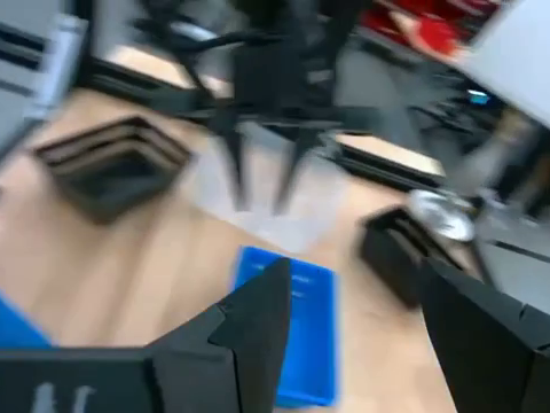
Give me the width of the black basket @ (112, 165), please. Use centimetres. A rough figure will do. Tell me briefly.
The width of the black basket @ (112, 165) is 15 cm.
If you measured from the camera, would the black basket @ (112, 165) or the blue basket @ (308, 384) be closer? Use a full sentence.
Looking at the black basket @ (112, 165) and the blue basket @ (308, 384), what sits nearer the lens is the blue basket.
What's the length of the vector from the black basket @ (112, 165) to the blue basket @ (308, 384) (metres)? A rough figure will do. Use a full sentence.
A string stretched from the black basket @ (112, 165) to the blue basket @ (308, 384) would measure 0.38 m.
